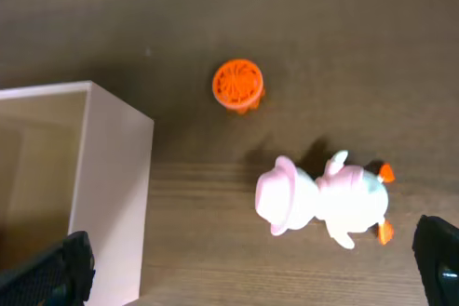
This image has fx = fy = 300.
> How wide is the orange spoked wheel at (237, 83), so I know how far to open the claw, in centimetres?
5.4
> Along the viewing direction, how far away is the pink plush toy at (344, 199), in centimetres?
23.9
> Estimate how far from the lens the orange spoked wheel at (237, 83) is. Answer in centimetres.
30.6
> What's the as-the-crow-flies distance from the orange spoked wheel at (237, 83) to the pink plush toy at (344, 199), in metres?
0.150
